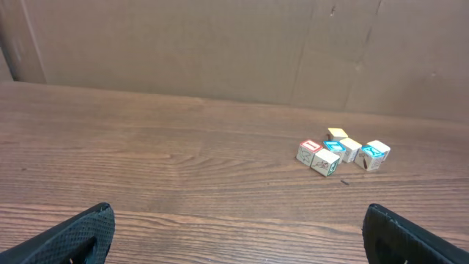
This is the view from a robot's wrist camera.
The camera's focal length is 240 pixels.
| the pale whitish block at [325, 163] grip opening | 3.8 cm. |
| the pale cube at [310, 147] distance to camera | 40.6 cm. |
